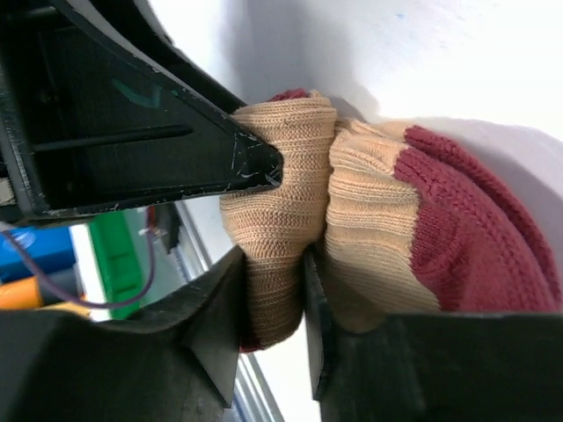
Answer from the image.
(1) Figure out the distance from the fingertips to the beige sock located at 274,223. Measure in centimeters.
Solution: Around 3.3 centimeters.
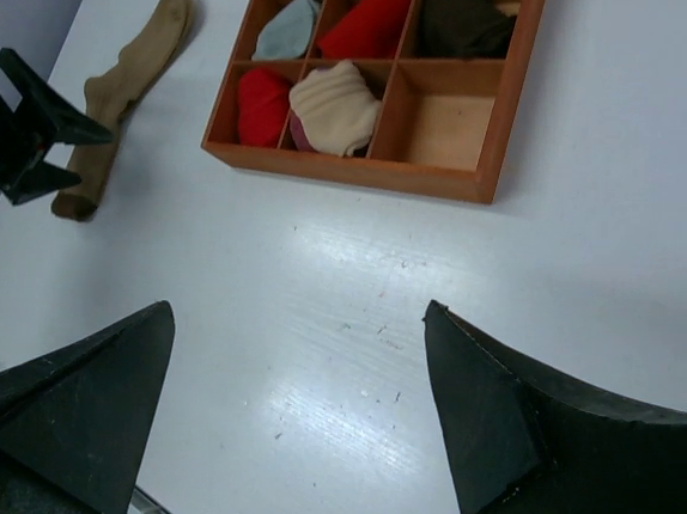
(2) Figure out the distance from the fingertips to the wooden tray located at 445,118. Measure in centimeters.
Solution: Around 29.1 centimeters.
